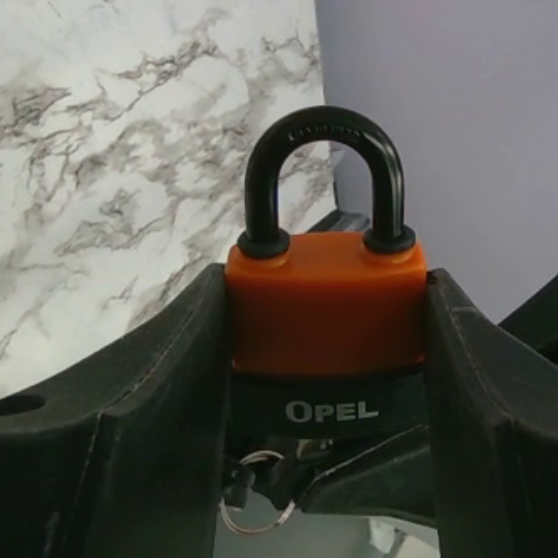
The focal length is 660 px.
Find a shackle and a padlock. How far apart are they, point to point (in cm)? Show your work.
Shackle: pixel (324, 123), depth ~ 12.8 cm
Padlock: pixel (324, 304), depth ~ 13.3 cm
Offset in the image plane ~ 3.6 cm
Depth offset = 13.3 - 12.8 = 0.5 cm
Total distance = sqrt(offset in the image plane**2 + depth offset**2) = sqrt(3.6**2 + 0.5**2) = 3.6 cm
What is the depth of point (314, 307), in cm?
13.4
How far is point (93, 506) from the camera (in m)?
0.066
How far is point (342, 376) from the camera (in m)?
0.141
